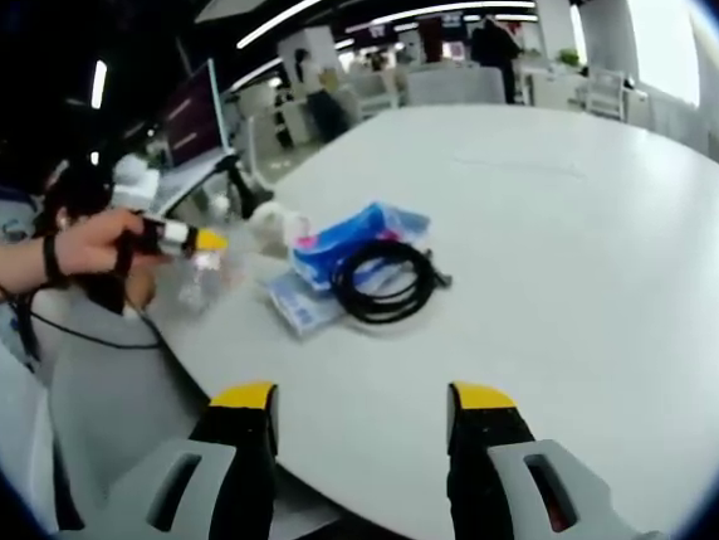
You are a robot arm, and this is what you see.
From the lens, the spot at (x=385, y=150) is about 25 in away.
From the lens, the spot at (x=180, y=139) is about 23 in away.
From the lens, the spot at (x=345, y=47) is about 110 in away.
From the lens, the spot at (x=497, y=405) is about 3 in away.
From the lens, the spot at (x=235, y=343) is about 12 in away.
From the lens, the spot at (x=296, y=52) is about 117 in away.
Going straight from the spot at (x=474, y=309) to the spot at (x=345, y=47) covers 161 in.
